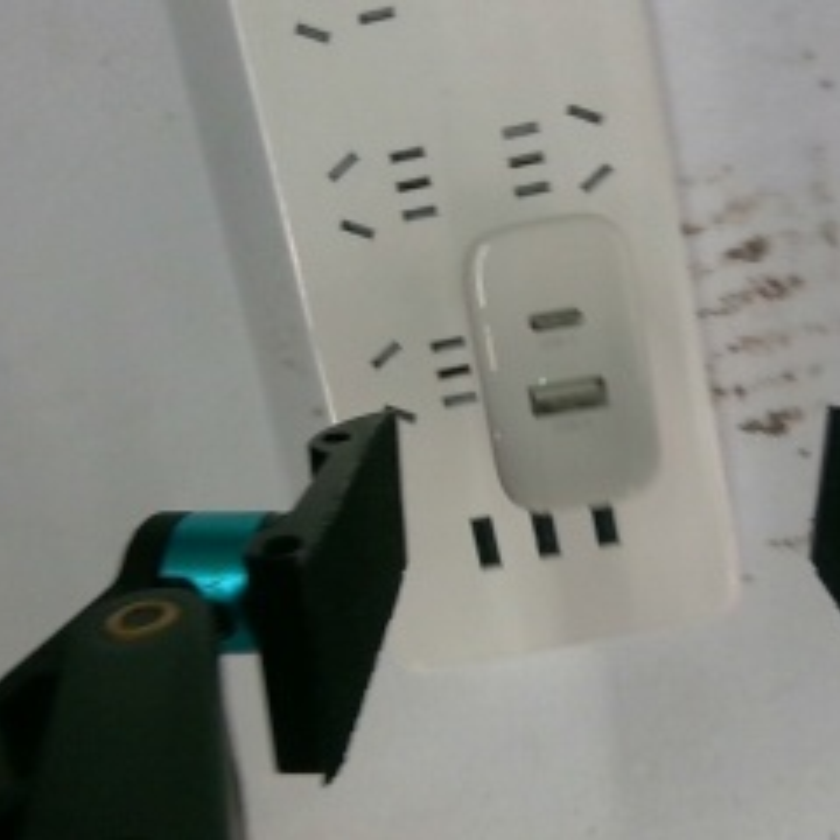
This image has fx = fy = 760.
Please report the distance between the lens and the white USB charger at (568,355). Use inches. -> Maybe 6.7 inches.
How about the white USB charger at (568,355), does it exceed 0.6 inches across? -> Yes.
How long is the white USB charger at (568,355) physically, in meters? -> About 0.065 meters.
